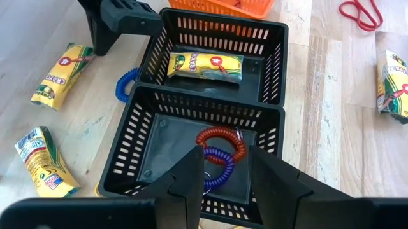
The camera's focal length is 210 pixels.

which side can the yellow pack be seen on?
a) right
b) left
b
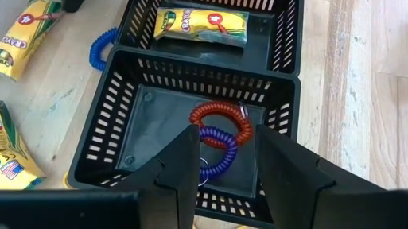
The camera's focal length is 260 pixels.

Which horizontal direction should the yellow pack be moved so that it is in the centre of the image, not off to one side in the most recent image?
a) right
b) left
a
